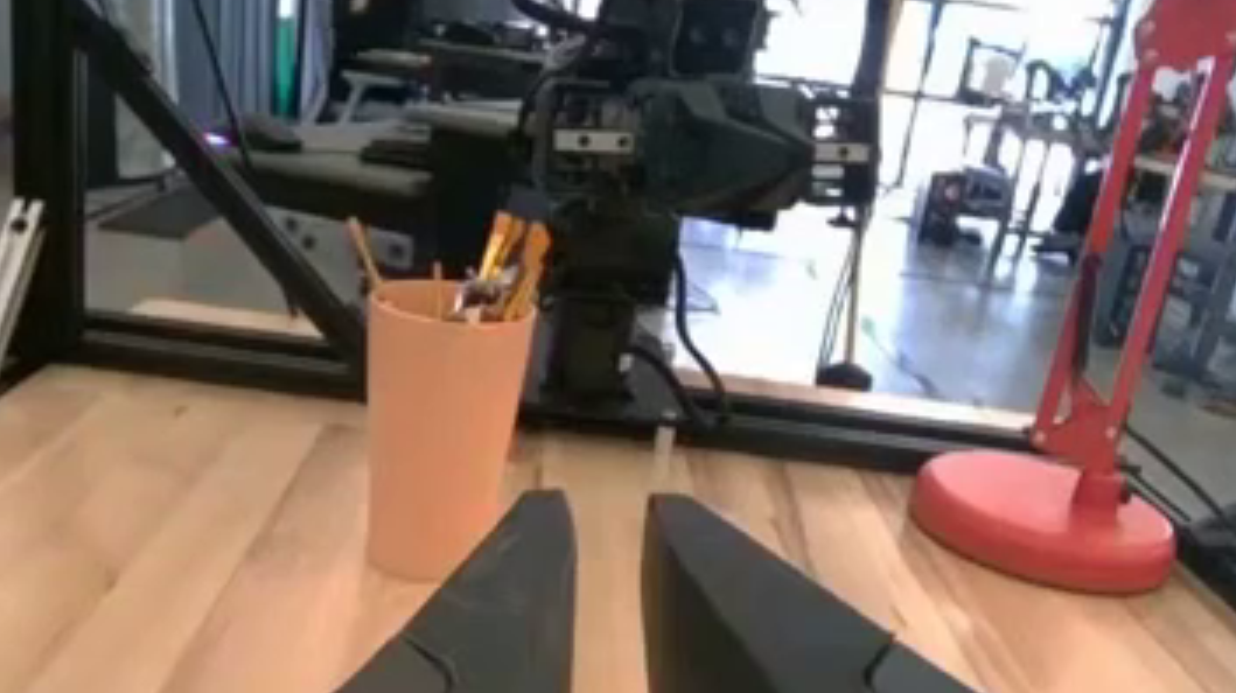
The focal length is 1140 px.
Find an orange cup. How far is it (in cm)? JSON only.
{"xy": [442, 365], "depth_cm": 49.3}
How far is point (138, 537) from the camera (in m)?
0.543
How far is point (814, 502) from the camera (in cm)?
68.6
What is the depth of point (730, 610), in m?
0.079
